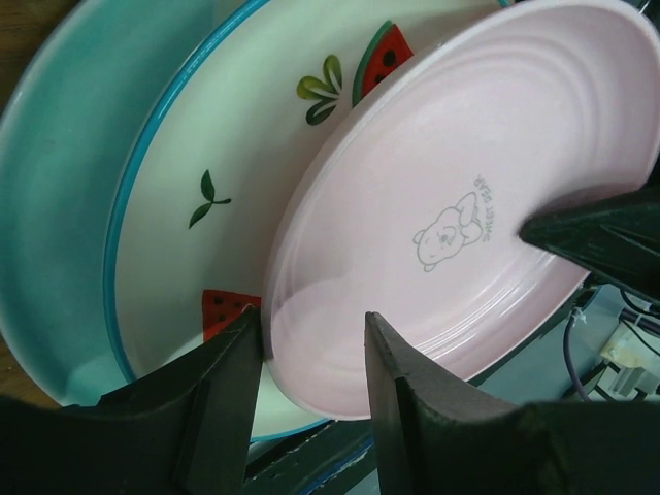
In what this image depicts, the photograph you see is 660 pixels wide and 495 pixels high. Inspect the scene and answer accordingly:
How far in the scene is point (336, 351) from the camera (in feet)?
0.626

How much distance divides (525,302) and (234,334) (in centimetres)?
18.6

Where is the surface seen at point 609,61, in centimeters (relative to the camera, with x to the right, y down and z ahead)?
(10.4, -7.2, 15.1)

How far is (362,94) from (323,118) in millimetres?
18

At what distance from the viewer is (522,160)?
186 millimetres

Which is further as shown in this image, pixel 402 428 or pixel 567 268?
pixel 567 268

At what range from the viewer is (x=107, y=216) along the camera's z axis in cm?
11.7

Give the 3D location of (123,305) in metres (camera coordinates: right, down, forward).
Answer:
(-0.063, 0.016, 0.117)

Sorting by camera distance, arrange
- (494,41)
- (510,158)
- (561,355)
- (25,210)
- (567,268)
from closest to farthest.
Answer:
(25,210), (494,41), (510,158), (567,268), (561,355)

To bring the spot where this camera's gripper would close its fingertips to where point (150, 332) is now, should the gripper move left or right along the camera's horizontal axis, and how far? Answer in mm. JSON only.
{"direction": "left", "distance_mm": 53}

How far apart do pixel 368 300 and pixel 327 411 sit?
0.179 feet

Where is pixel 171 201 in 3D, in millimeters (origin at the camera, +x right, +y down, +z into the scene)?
(-47, -14, 113)

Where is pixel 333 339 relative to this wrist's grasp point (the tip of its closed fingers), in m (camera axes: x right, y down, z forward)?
(0.007, 0.017, 0.038)

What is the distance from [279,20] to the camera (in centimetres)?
10.7

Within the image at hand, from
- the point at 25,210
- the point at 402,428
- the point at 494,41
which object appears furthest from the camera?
the point at 494,41

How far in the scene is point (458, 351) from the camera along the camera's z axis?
0.766 feet

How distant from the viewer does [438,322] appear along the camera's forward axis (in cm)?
22.8

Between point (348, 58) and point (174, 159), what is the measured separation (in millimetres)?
64

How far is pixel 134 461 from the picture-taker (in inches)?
2.05

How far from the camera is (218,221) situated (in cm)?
12.9

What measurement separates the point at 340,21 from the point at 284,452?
9.72 inches

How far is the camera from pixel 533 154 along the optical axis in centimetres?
18.6

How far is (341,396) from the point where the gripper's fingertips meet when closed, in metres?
0.070

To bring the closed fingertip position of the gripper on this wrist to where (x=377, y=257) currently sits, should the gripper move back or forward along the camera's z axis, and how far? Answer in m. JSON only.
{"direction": "forward", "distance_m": 0.027}

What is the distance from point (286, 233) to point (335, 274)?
0.134 feet

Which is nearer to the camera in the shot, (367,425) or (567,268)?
(567,268)

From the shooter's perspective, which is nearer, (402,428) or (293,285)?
(402,428)
